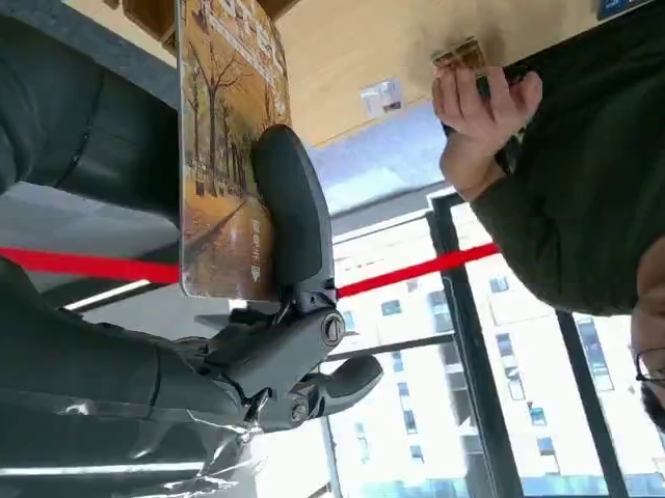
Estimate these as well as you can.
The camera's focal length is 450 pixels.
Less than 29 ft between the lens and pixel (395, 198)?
yes
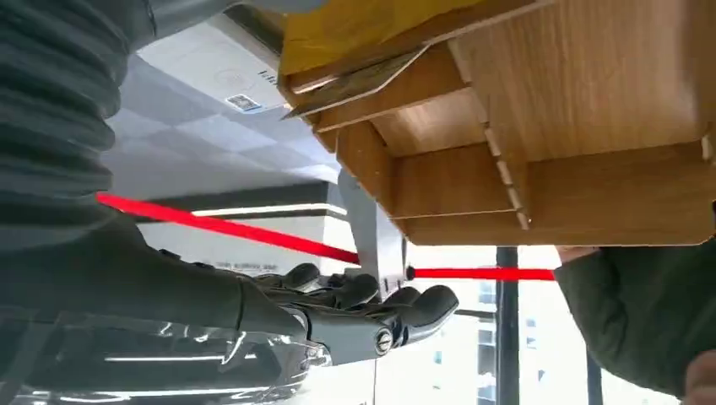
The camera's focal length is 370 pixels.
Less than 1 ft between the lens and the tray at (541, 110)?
yes
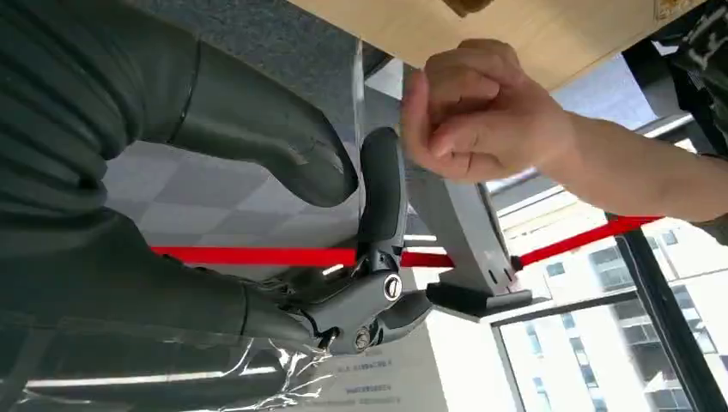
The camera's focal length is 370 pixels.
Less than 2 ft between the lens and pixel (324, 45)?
no
